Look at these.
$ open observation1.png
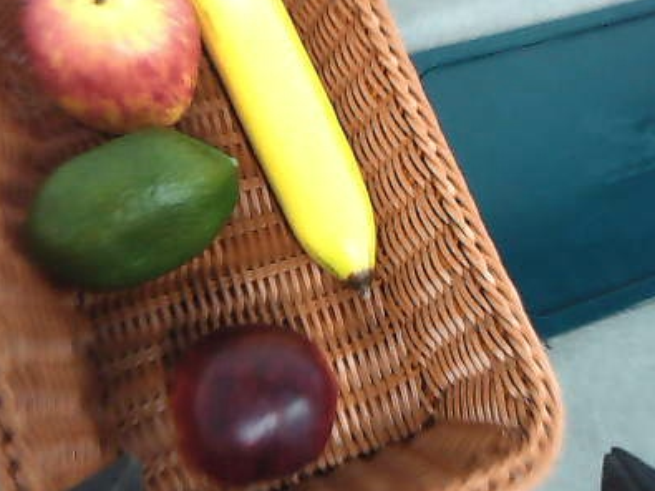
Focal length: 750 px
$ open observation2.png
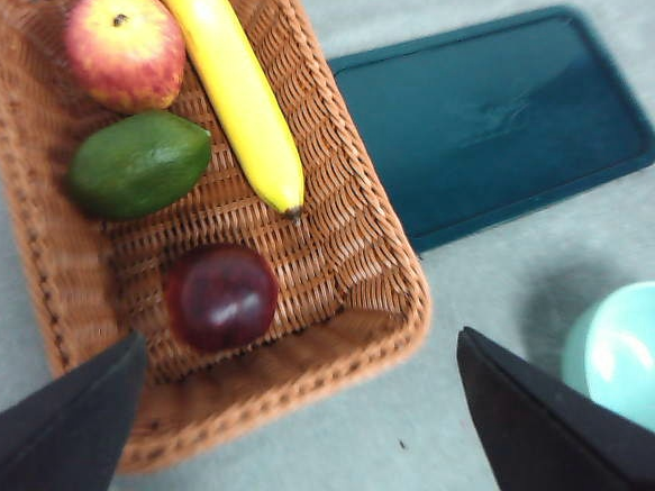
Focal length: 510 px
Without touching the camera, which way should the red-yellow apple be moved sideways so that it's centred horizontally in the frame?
right
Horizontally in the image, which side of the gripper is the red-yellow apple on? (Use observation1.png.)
left
